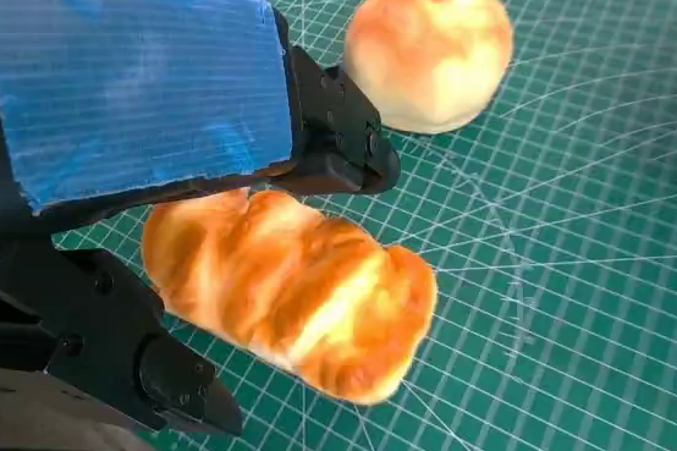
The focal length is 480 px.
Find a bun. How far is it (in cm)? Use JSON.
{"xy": [429, 47], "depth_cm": 19.7}
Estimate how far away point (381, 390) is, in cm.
15.1
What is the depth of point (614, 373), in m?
0.17
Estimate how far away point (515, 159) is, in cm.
21.7
